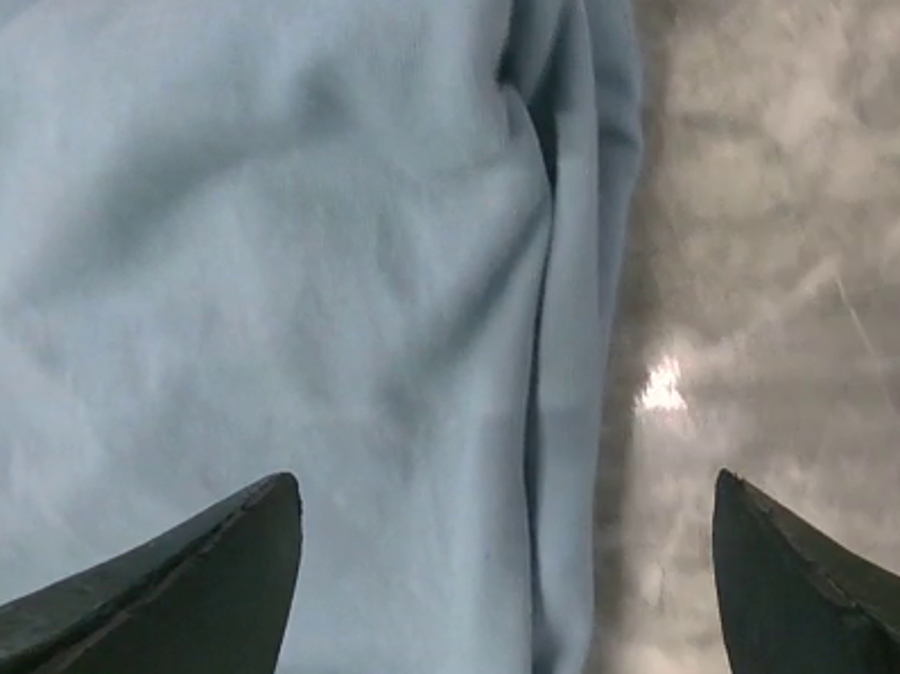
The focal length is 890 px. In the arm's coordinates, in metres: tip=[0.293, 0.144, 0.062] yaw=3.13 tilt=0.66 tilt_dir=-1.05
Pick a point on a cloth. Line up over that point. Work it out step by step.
Cloth: at (161, 227)
Going straight down, the gripper lands at: (573, 427)
Gap right in the picture ≈ -0.077 m
Gap up in the picture ≈ 0.039 m
Picture right, in the arm's axes = (cos(yaw), sin(yaw)) = (cos(3.13), sin(3.13)) = (-1.000, 0.012)
Picture up, in the arm's axes = (-sin(yaw), cos(yaw)) = (-0.012, -1.000)
Move = gap right × picture right + gap up × picture up = -0.077 × (-1.000, 0.012) + 0.039 × (-0.012, -1.000) = (0.077, -0.040) m
Target = tip + move = (0.293, 0.144) + (0.077, -0.040) = (0.370, 0.104) m
Distance to move = √(0.077² + (-0.040)²) = 0.087 m
Lined up to begin with (within 0.02 m)? 0.087 ≥ 0.02, so no
